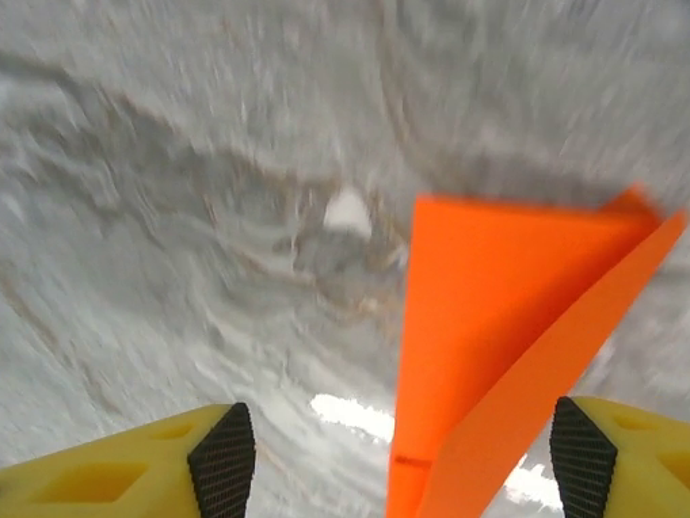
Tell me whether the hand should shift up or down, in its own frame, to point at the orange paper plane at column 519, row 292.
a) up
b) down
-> b
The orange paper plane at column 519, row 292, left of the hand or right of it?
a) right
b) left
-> a
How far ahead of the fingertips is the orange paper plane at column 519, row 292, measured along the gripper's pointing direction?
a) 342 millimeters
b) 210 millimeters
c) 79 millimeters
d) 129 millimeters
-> c
